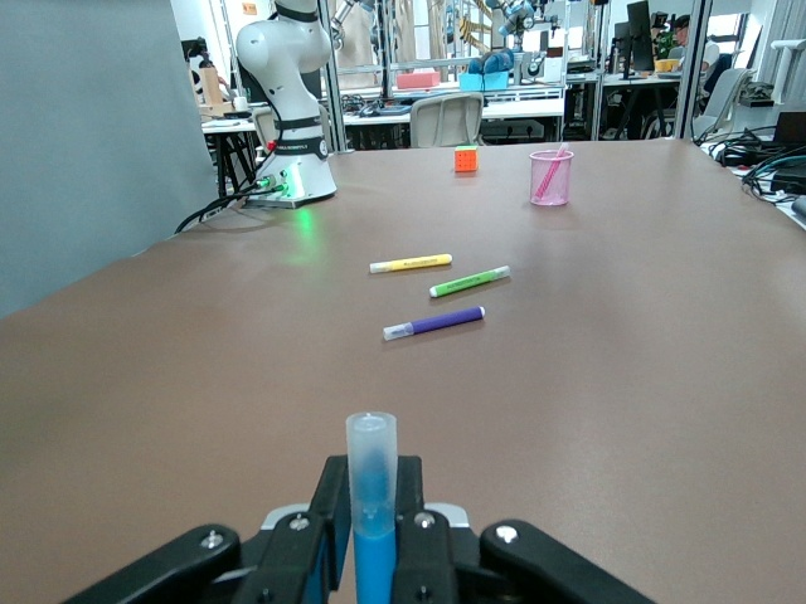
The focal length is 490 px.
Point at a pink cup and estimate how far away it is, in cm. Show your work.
Location: (549, 169)
Edge pixels: (532, 178), (568, 178)
Size in pixels = 568 - 532 = 36 px
Actual size ≈ 7.3 cm
Depth = focal length * actual size / size in pixels = 490 * 7.3 / 36 = 99.4 cm
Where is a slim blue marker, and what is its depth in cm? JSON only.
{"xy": [421, 326], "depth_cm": 60.1}
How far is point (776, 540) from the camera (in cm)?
32.2
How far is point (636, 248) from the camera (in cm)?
78.7
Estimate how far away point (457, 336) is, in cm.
58.6
